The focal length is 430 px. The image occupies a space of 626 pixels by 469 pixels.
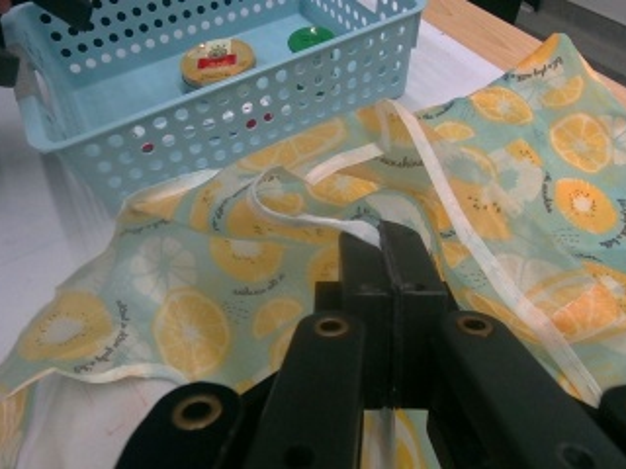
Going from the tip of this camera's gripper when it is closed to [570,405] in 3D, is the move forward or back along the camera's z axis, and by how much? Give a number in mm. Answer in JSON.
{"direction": "back", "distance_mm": 60}

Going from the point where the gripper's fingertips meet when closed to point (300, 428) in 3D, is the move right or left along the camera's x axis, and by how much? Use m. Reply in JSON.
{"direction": "left", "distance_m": 0.017}

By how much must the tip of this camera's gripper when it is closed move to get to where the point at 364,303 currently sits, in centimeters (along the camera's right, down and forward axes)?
(-0.6, 0.7, -3.1)

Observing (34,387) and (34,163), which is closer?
(34,387)

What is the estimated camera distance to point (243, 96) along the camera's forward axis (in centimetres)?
29.6

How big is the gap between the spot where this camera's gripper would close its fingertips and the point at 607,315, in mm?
171

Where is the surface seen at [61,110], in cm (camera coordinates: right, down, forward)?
(-19.9, -9.9, 34.8)

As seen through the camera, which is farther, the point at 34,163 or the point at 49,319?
the point at 34,163

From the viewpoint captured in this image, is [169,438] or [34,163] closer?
[169,438]

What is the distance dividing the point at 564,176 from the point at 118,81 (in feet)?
1.37

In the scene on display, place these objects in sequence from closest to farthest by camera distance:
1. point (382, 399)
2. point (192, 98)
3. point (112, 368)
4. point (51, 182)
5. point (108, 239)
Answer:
point (382, 399) → point (112, 368) → point (192, 98) → point (108, 239) → point (51, 182)

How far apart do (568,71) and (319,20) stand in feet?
0.86

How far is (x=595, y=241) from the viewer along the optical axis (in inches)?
10.57

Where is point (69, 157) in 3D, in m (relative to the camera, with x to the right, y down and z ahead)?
(-0.148, -0.047, 0.267)

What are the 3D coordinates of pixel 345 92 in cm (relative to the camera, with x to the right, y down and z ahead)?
(2.6, -11.4, 34.2)

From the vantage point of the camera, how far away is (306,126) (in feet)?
1.14

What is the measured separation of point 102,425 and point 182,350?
0.190 feet

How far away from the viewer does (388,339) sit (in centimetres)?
8.2

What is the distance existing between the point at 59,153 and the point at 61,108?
11.9cm

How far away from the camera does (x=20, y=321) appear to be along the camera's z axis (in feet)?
0.94

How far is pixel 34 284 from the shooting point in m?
0.30

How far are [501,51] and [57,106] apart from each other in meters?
0.42

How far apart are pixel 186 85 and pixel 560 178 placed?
325 millimetres

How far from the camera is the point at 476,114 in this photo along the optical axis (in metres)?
0.32

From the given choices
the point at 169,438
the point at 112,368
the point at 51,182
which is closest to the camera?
the point at 169,438

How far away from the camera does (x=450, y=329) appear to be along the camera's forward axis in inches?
2.76

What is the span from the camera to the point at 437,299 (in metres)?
0.08
